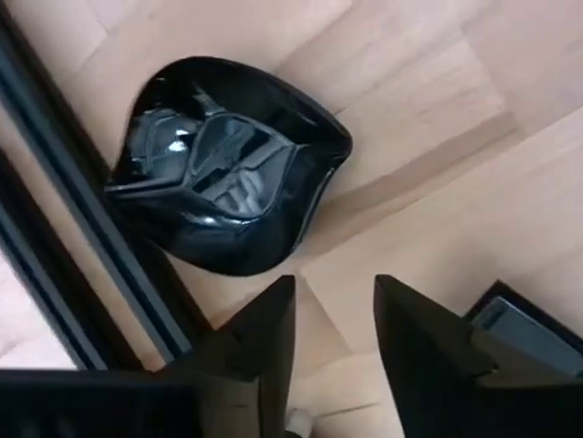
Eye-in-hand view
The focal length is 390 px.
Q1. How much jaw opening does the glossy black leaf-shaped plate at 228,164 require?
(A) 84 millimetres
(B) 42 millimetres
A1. A

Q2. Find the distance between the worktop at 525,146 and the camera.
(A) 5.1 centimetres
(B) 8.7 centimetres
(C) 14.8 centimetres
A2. C

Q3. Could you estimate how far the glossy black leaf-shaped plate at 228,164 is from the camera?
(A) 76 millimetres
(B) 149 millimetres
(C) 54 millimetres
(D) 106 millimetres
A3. B

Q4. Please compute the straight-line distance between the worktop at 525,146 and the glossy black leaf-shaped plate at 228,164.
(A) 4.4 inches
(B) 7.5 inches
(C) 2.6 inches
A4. A

